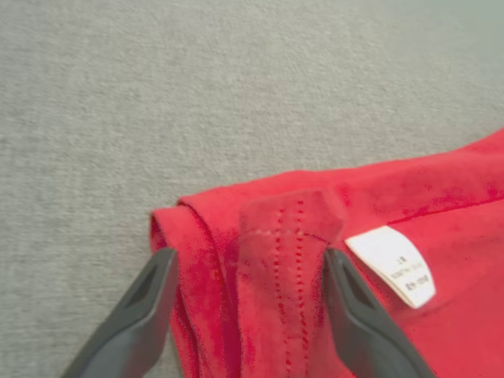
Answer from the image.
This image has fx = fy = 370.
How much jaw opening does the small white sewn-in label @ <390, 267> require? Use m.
0.031 m
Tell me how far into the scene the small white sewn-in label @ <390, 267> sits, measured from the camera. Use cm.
12.6 cm
